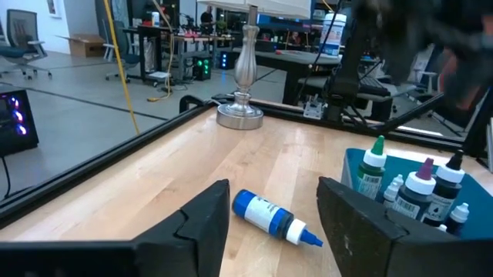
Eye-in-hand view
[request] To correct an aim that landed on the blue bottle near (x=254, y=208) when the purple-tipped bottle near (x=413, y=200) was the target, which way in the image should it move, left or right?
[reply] right
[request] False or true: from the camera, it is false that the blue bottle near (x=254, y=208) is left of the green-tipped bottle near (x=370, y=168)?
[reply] false
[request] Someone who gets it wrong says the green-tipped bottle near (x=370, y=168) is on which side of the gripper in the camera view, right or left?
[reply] left
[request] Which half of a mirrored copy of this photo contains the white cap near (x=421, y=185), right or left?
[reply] left
